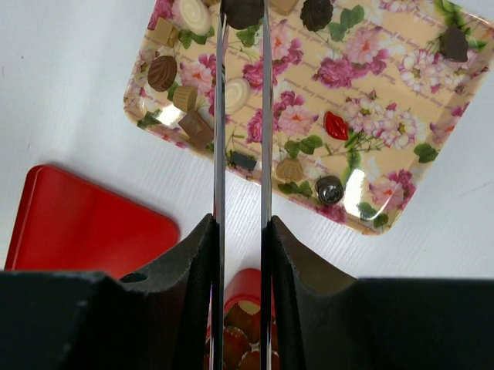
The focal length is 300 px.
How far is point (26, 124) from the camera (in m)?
0.33
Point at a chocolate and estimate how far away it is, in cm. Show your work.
Location: (162, 73)
Endpoints: (156, 90), (168, 55)
Apparent span = √((168 − 156)² + (90 − 55)²) = 37 px
Real span ≈ 3.5 cm
Distance = focal length × real span ÷ apparent span = 300 × 3.5 ÷ 37 = 28.4 cm
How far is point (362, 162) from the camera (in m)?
0.30
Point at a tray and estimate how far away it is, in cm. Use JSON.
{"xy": [373, 68], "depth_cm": 27.9}
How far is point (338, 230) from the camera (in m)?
0.32
